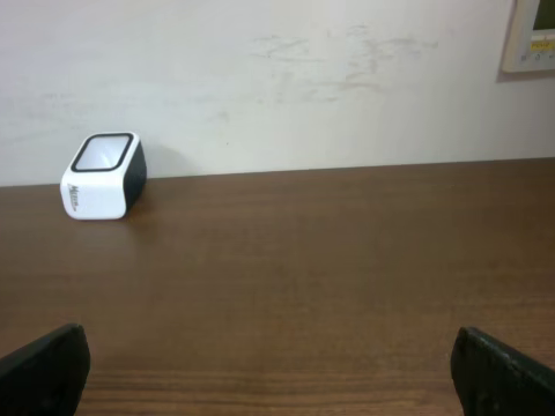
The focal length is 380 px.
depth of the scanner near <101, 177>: 49.4 centimeters
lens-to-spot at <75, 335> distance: 8.8 centimeters
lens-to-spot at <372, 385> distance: 27.6 centimeters
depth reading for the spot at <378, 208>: 50.8 centimeters
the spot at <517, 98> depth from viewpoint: 58.6 centimeters
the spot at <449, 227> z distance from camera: 46.0 centimeters
